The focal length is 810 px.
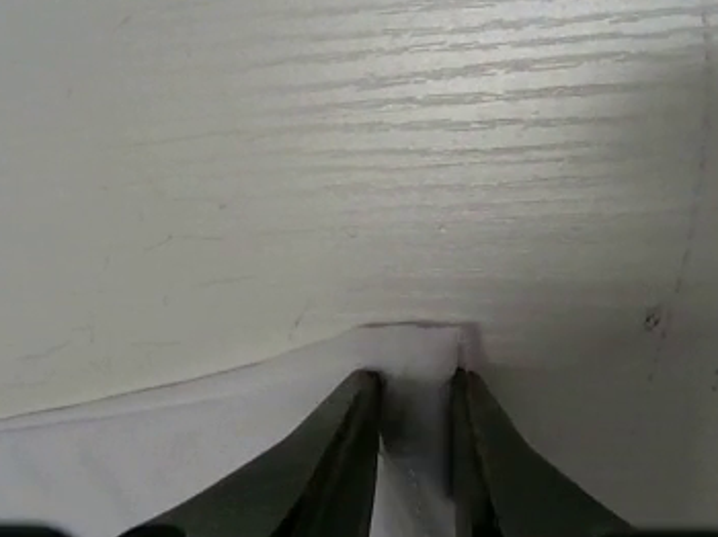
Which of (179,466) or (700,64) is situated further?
(179,466)

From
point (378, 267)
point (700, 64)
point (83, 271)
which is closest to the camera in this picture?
point (700, 64)

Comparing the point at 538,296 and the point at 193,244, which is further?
the point at 193,244

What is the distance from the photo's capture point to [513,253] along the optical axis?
0.460ft

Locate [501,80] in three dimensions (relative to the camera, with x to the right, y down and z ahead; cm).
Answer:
(2.4, -3.2, 13.6)

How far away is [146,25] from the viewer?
6.17 inches

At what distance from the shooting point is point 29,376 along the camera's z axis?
0.18 metres

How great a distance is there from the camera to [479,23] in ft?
0.44

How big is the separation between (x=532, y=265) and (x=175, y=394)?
79mm

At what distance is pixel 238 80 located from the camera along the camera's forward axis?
0.500 feet

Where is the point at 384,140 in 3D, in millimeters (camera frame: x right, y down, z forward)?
(5, -23, 145)

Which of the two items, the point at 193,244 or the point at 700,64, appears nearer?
the point at 700,64

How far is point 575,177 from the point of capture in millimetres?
134

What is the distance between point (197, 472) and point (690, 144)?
11.7 cm

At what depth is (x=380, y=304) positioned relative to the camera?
151mm

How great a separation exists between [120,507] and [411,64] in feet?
0.38

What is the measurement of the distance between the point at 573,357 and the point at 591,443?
17 millimetres

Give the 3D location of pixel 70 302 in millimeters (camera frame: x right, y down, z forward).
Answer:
(-60, 7, 175)

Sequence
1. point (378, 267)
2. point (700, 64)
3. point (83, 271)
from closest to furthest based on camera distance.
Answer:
point (700, 64) < point (378, 267) < point (83, 271)

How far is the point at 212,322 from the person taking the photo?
164 mm

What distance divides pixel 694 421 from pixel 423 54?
79 millimetres

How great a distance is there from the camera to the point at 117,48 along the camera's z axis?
0.16 meters

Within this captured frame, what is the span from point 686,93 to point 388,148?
5.1 cm
